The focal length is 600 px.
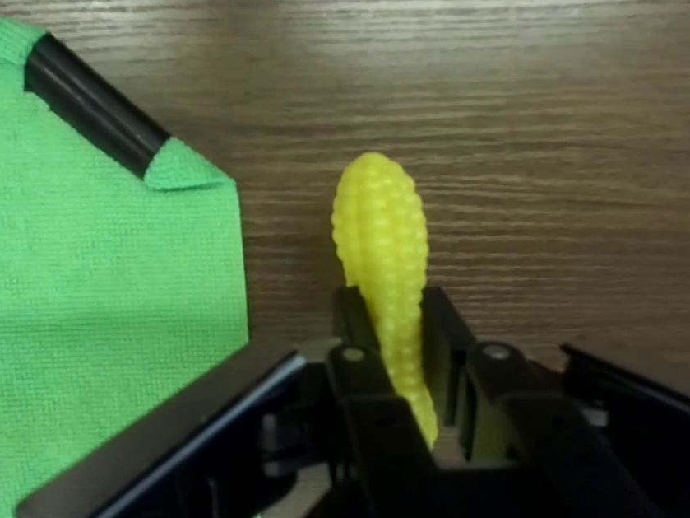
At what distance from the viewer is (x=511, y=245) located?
22.4cm

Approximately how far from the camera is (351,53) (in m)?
0.206

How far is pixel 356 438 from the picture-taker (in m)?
0.098

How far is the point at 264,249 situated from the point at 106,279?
0.057 m

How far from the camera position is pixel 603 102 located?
219 millimetres

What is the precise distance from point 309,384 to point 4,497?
16.8 cm

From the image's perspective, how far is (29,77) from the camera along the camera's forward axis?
0.621 ft

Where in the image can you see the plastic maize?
(382,221)

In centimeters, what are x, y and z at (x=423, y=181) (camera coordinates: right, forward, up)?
(2.8, 21.7, 2.7)

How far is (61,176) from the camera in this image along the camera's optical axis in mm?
200

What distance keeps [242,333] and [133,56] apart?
10.3 cm

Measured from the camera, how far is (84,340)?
21.1 centimetres

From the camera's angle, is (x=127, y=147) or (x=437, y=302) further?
(x=127, y=147)

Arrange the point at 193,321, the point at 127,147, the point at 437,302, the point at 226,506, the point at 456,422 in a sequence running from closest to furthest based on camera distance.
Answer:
the point at 226,506 → the point at 456,422 → the point at 437,302 → the point at 127,147 → the point at 193,321

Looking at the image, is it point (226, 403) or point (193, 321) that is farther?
point (193, 321)

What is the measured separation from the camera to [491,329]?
229 mm

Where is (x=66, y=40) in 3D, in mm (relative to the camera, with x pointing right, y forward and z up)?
(-93, 195, 73)

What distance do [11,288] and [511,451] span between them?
178 mm
